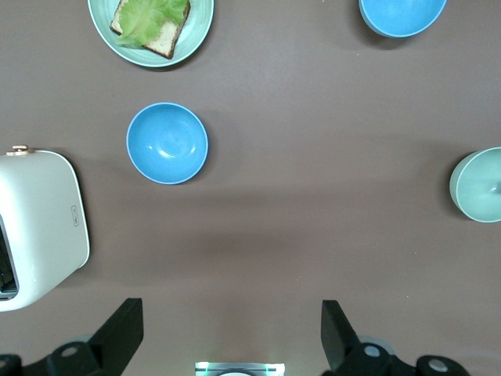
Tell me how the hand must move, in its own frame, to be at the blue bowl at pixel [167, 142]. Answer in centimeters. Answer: Measured from the fingertips in the tool frame, the blue bowl at pixel [167, 142] lies 14.3 centimeters left, 11.5 centimeters up and 39.0 centimeters forward.
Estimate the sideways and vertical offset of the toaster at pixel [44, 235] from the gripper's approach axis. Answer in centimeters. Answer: The sideways and vertical offset from the gripper's axis to the toaster at pixel [44, 235] is 30.5 centimeters left and 2.9 centimeters down.
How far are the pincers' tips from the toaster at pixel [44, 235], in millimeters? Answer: The toaster at pixel [44, 235] lies roughly 420 millimeters from the fingertips.
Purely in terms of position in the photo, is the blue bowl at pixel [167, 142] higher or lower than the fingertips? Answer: The blue bowl at pixel [167, 142] is higher in the photo.
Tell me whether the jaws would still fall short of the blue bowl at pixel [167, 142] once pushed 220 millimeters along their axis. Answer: Yes.
